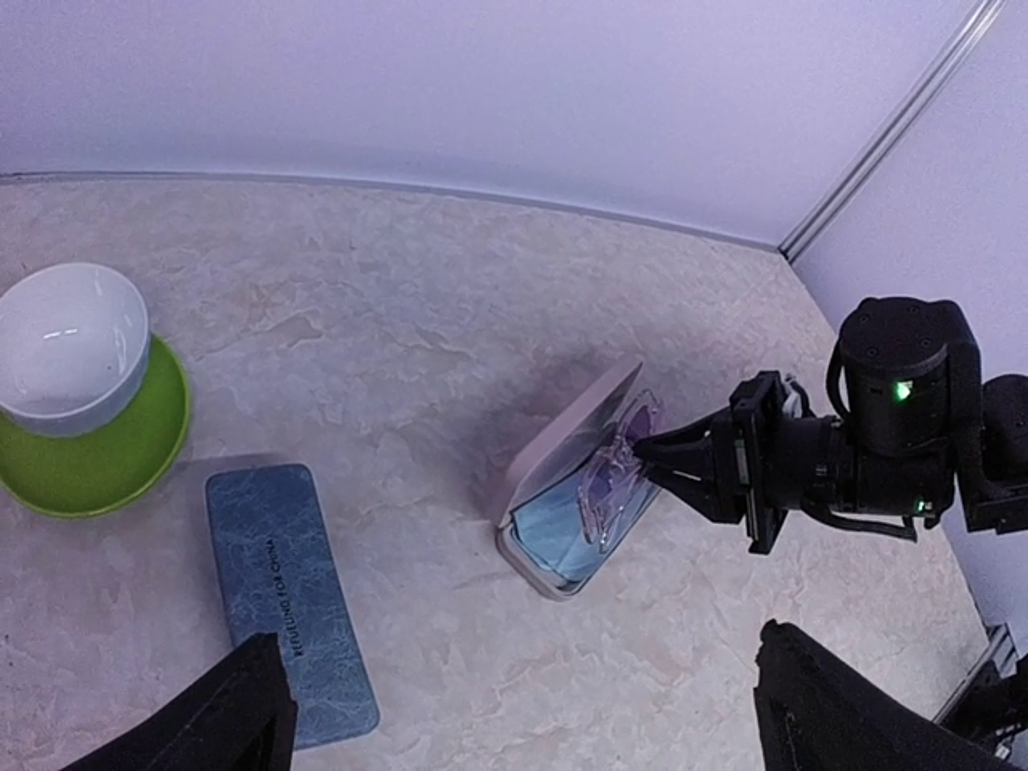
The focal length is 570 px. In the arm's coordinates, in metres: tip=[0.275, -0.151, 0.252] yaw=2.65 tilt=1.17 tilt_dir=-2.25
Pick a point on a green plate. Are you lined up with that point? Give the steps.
Green plate: pixel (87, 474)
Spot straight below the gripper: (361, 729)
Offset right in the image ~ -0.192 m
Offset up in the image ~ 0.119 m
Image right, in the arm's axes = (cos(yaw), sin(yaw)) = (cos(2.65), sin(2.65)) = (-0.882, 0.472)
Image up, in the arm's axes = (-sin(yaw), cos(yaw)) = (-0.472, -0.882)
Move = offset right * image right + offset up * image up = -0.192 * (-0.882, 0.472) + 0.119 * (-0.472, -0.882) = (0.113, -0.196) m
Target = tip + move = (0.275, -0.151) + (0.113, -0.196) = (0.388, -0.347) m
Length of the move = sqrt(0.113**2 + (-0.196)**2) = 0.226 m
Lined up (within 0.02 m)? 0.226 >= 0.02, so no
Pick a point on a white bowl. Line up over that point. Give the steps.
White bowl: pixel (73, 320)
Spot straight below the gripper: (361, 729)
Offset right in the image ~ -0.233 m
Offset up in the image ~ 0.205 m
Image right, in the arm's axes = (cos(yaw), sin(yaw)) = (cos(2.65), sin(2.65)) = (-0.882, 0.472)
Image up, in the arm's axes = (-sin(yaw), cos(yaw)) = (-0.472, -0.882)
Move = offset right * image right + offset up * image up = -0.233 * (-0.882, 0.472) + 0.205 * (-0.472, -0.882) = (0.109, -0.291) m
Target = tip + move = (0.275, -0.151) + (0.109, -0.291) = (0.384, -0.442) m
Length of the move = sqrt(0.109**2 + (-0.291)**2) = 0.311 m
Lined up already (within 0.02 m)? 0.311 >= 0.02, so no
